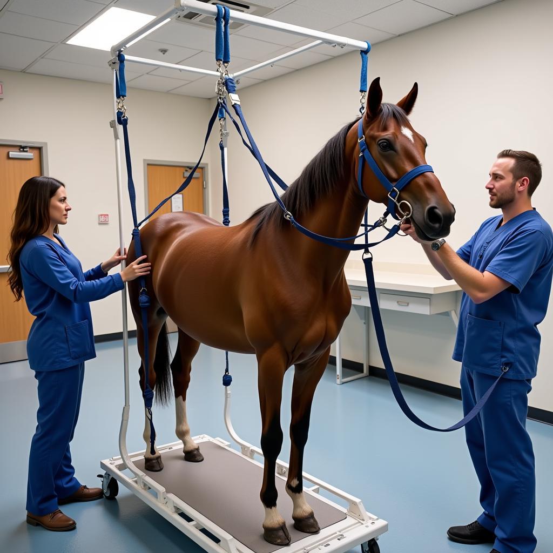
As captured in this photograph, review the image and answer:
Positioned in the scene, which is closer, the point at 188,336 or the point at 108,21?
the point at 188,336

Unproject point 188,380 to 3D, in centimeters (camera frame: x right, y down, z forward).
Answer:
(-45, 54, 273)

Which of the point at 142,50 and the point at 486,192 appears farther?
the point at 142,50

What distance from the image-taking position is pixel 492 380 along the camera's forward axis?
6.28ft

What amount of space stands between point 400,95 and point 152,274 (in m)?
2.61

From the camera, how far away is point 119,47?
220 centimetres

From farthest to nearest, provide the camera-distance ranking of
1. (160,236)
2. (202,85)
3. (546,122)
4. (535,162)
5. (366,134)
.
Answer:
(202,85), (546,122), (160,236), (535,162), (366,134)

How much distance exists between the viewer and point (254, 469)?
248 cm

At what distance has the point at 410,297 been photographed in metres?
3.70

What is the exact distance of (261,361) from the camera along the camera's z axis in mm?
1805

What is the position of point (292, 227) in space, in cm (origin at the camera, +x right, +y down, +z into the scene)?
(5, -17, 180)

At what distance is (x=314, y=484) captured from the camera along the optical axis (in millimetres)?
2438

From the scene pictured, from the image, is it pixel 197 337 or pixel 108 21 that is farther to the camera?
pixel 108 21

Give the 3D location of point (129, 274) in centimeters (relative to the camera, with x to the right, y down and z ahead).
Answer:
(-64, -1, 232)

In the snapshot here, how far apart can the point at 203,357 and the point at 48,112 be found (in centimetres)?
287

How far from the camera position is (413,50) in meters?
4.02

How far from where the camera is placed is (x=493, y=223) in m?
2.10

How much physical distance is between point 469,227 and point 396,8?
1548 millimetres

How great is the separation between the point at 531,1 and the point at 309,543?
3.30 metres

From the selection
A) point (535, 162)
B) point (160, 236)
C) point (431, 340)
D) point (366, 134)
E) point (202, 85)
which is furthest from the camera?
point (202, 85)

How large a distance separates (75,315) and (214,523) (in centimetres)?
103

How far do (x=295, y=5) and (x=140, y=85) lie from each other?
2680 mm

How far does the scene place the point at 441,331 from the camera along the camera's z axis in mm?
4008
